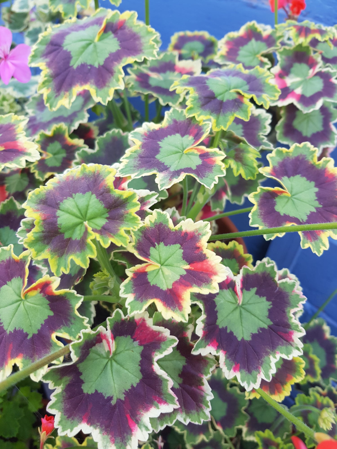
<question>Do you know how wide the green stem at (287, 414) is?</question>
<answer>about 0.003 m</answer>
<question>The leaf with red blotch at (250, 323) width?</question>
<answer>about 0.066 m</answer>
<question>What's farther from the viewpoint: the terracotta pot at (229, 228) or the green stem at (287, 414)?</question>
<answer>the terracotta pot</answer>
<question>Using depth, how far is the terracotta pot at (229, 228) from the leaf with red blotch at (250, 323)?</question>
<answer>about 0.152 m</answer>
